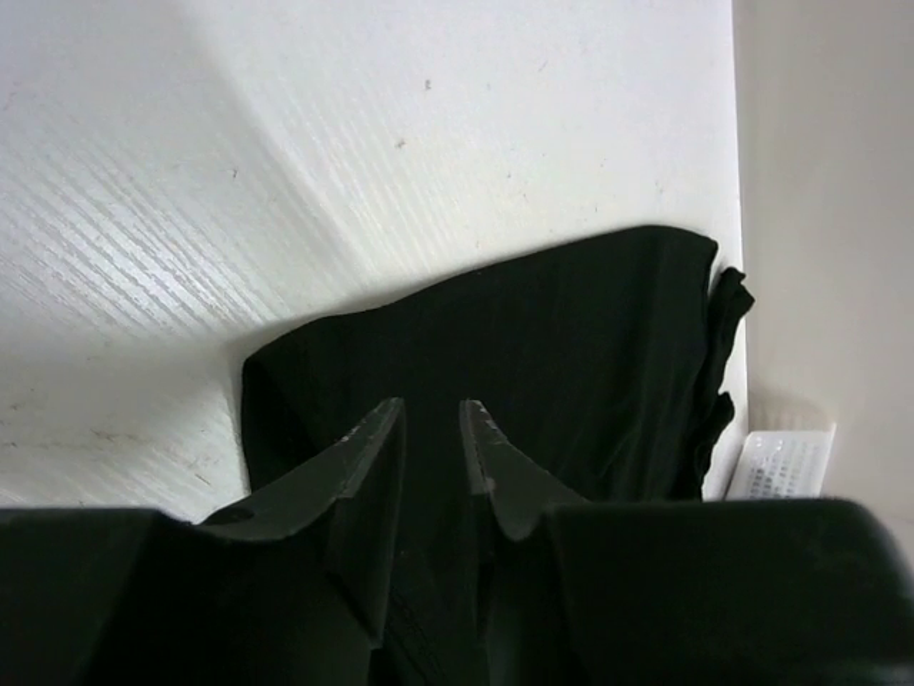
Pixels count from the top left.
end effector to the garment near (591, 343) axial	13.0 cm
the garment near (591, 343) lateral offset	9.0 cm right
